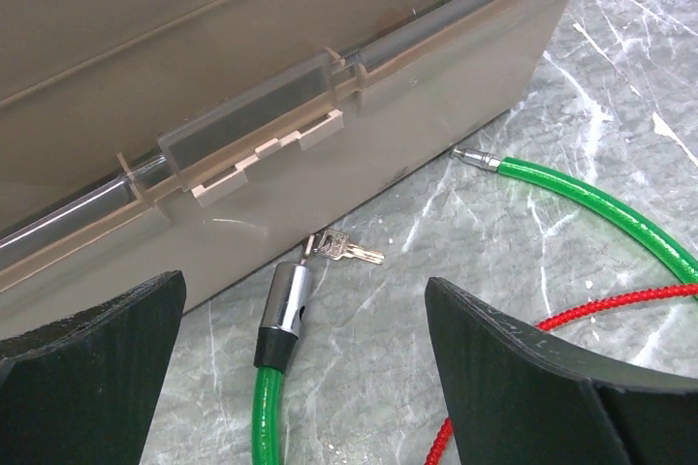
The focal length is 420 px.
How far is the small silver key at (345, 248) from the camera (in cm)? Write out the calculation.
Actual size: about 4.2 cm
Endpoints: (318, 240), (383, 259)
Size in pixels = sqrt((383 - 318)^2 + (259 - 240)^2) = 68 px
Depth = focal length * actual size / size in pixels = 420 * 4.2 / 68 = 25.9 cm
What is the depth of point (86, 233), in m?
0.152
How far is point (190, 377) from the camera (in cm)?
23.1
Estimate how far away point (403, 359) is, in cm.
22.1
